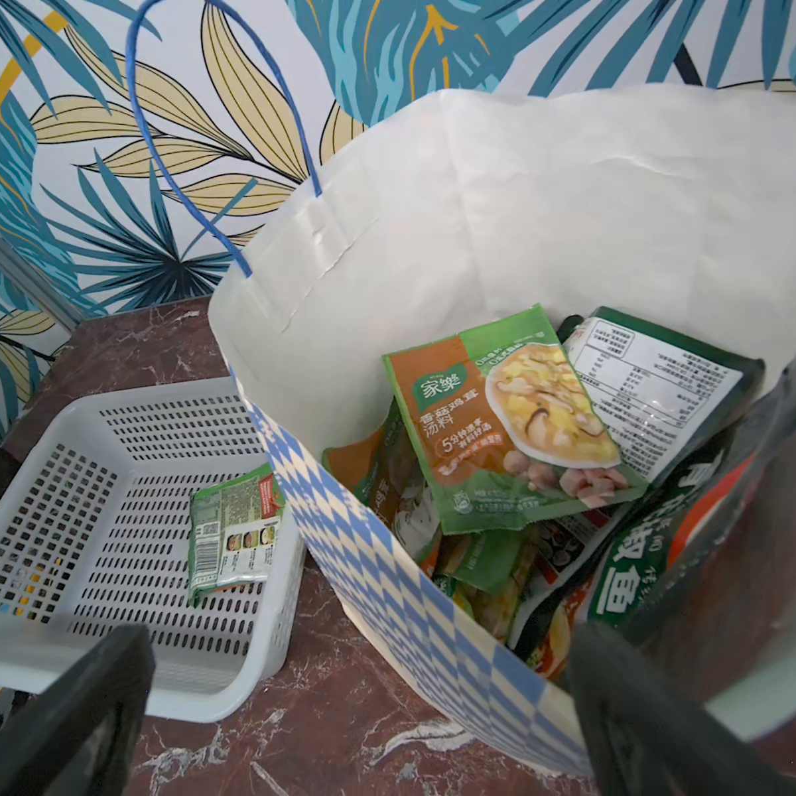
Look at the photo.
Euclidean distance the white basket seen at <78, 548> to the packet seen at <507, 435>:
49.2 centimeters.
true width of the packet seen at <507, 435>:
11.6 centimeters.
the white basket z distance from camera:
51.1 centimeters.
